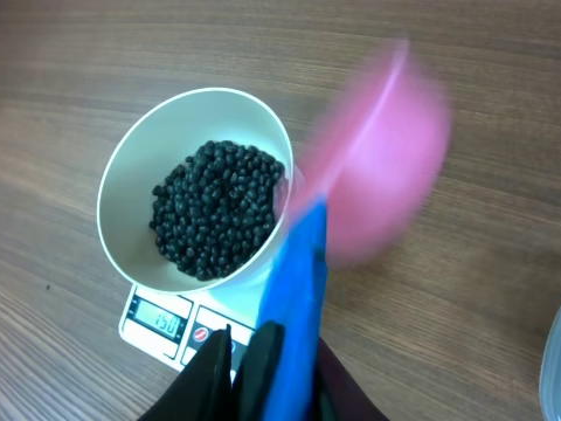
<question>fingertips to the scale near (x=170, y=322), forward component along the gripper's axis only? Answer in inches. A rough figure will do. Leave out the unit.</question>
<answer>8</answer>
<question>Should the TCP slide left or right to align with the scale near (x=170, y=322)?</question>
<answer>left</answer>
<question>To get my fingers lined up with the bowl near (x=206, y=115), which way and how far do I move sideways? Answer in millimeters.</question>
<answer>left by 54</answer>
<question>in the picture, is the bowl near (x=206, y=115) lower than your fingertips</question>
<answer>no</answer>
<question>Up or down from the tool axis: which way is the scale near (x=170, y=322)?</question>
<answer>down</answer>
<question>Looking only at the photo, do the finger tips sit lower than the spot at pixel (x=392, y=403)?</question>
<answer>no</answer>
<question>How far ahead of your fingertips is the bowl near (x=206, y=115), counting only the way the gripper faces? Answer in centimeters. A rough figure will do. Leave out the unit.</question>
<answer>26</answer>
